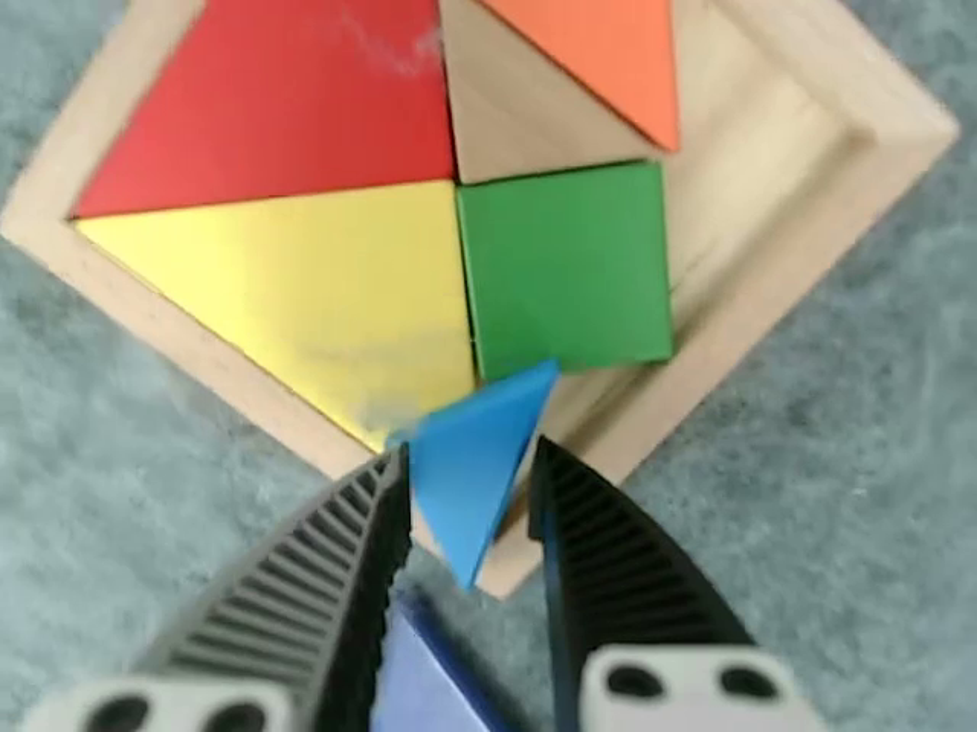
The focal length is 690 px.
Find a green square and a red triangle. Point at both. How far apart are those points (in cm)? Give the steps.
Green square: at (565, 267), depth ~ 12.3 cm
Red triangle: at (275, 99), depth ~ 11.7 cm
Offset in the image plane ~ 5.7 cm
Depth offset = 12.3 - 11.7 = 0.6 cm
Straight-line distance = sqrt(offset in the image plane**2 + depth offset**2) = sqrt(5.7**2 + 0.6**2) = 5.7 cm
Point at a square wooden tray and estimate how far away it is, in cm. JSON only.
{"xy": [802, 229], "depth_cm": 12.6}
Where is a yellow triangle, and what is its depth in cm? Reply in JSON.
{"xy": [306, 290], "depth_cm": 12.6}
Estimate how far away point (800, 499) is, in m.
0.144
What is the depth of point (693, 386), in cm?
13.0
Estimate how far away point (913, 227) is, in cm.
12.8
